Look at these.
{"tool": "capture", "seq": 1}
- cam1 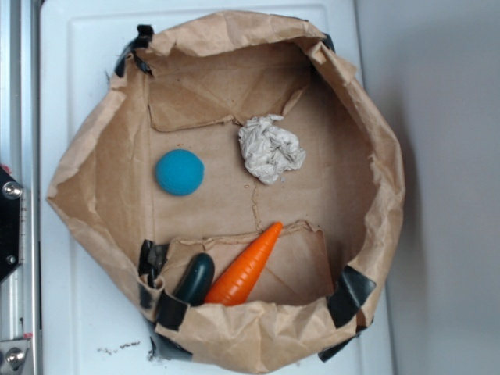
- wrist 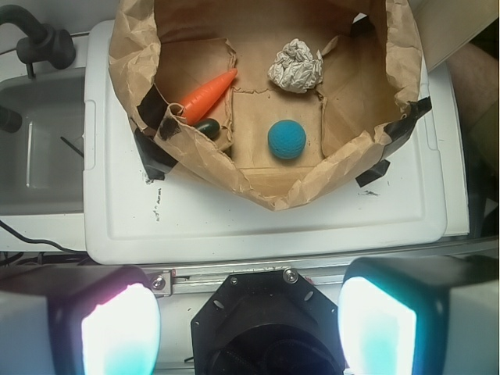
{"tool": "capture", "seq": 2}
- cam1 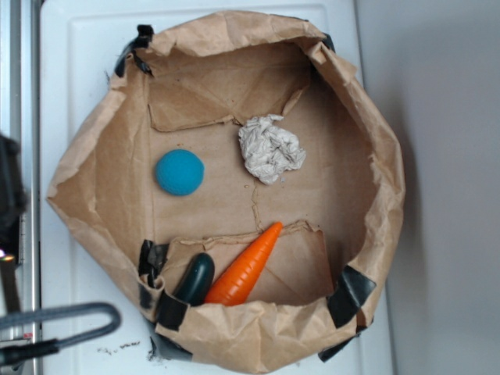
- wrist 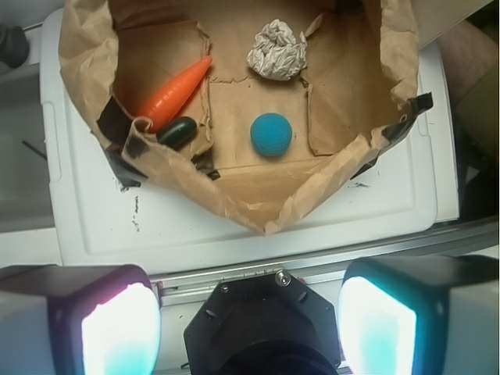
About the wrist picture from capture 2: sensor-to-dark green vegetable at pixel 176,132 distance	246 millimeters
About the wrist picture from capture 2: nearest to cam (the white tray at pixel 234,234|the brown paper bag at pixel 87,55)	the brown paper bag
